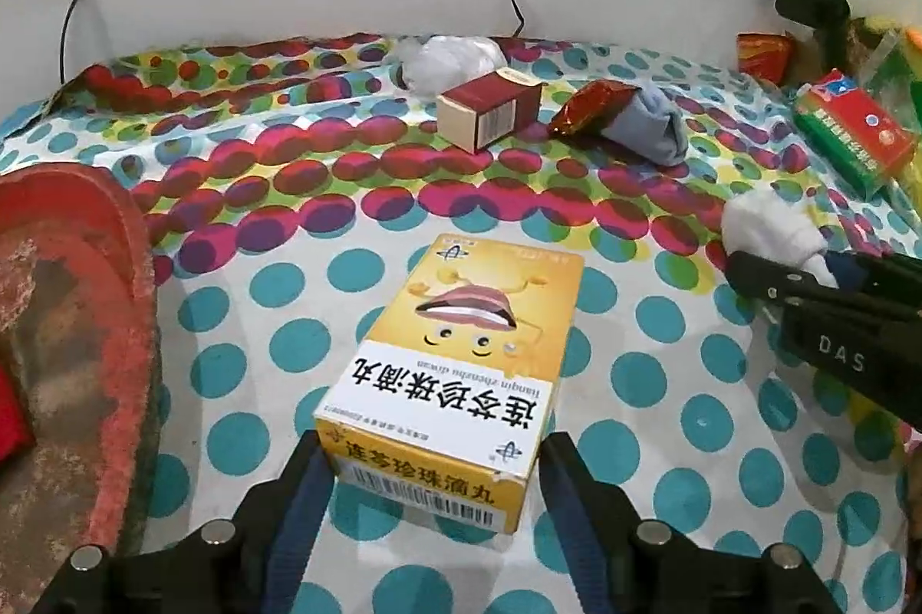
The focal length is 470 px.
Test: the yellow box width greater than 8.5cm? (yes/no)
No
